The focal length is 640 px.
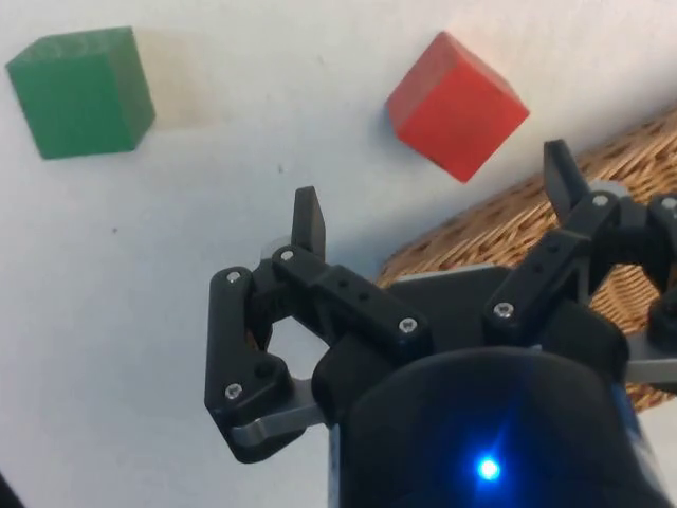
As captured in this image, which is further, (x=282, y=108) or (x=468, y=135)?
(x=282, y=108)

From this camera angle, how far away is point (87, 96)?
31.2 cm

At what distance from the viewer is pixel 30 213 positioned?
40.2cm

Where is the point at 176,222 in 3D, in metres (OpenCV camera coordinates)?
(-0.104, -0.027, 0.408)

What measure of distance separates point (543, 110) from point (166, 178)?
0.741 feet

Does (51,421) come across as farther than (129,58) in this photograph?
Yes

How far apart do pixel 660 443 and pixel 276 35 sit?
44.9 centimetres

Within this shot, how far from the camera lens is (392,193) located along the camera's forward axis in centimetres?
40.0

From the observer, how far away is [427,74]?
0.33 meters

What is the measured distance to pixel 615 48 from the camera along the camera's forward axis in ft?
1.16

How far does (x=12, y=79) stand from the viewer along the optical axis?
12.06 inches

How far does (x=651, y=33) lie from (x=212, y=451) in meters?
0.43

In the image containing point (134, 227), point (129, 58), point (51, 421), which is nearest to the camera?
point (129, 58)

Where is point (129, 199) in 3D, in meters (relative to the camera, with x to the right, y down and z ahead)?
(-0.130, -0.041, 0.398)

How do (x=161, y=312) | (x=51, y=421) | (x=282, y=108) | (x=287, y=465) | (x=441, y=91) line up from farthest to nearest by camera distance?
(x=287, y=465) → (x=51, y=421) → (x=161, y=312) → (x=282, y=108) → (x=441, y=91)

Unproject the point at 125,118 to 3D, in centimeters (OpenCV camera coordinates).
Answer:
(-10.6, -7.3, 31.9)

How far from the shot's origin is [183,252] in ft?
1.38

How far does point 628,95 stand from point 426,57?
0.403 ft

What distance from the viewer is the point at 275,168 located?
1.276 ft

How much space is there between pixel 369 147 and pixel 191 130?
0.10m

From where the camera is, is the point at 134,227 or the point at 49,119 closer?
the point at 49,119

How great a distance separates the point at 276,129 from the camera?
375 millimetres

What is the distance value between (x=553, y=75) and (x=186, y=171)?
0.719 ft
